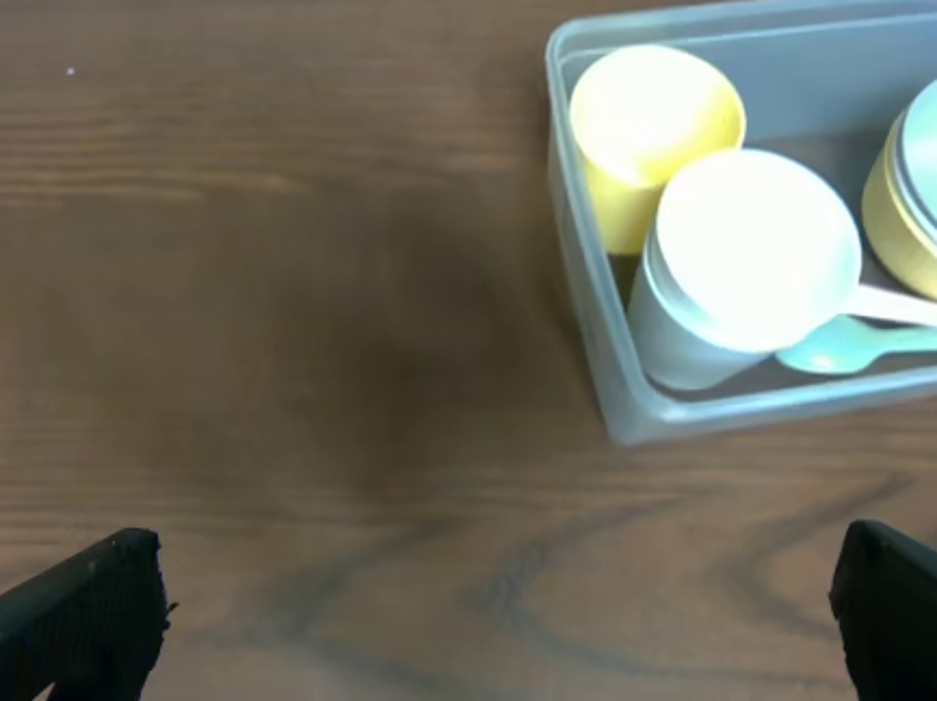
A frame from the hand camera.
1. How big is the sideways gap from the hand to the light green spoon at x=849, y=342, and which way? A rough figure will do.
Right: 19 cm.
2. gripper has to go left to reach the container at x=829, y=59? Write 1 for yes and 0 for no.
0
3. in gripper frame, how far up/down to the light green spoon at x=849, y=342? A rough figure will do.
Down: 10 cm.
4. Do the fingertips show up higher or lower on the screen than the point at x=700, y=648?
Higher.
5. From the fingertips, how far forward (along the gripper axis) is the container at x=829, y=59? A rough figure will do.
30 cm.
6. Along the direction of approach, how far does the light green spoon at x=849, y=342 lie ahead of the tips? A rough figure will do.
24 cm.
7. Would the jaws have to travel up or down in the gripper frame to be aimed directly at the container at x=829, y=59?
Up.
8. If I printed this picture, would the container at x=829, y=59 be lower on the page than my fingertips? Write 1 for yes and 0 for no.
0.
